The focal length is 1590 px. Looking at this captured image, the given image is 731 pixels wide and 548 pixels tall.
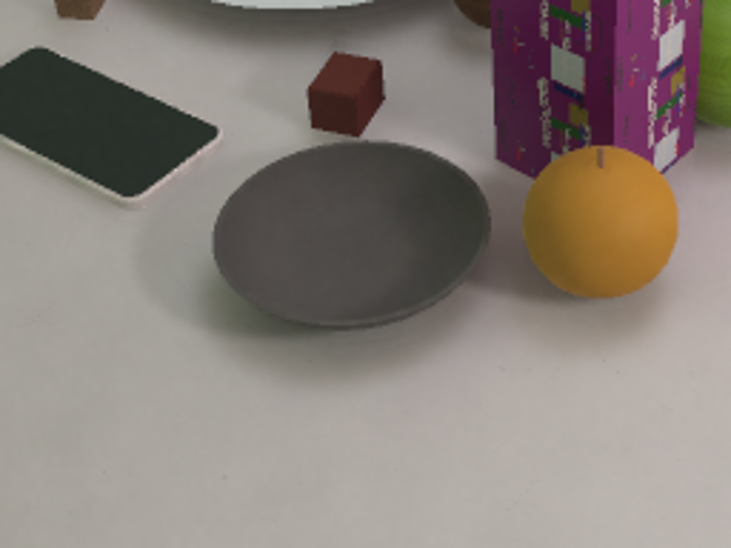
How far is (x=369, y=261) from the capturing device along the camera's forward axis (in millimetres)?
756

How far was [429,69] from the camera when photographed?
0.872 meters

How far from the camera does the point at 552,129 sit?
0.764m

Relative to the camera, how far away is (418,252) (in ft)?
2.486

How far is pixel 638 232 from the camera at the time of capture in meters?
0.687

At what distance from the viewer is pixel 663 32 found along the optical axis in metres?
0.728

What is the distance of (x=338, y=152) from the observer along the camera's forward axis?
0.787 m

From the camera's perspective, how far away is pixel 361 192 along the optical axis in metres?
0.786

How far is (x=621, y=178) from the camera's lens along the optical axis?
693 mm
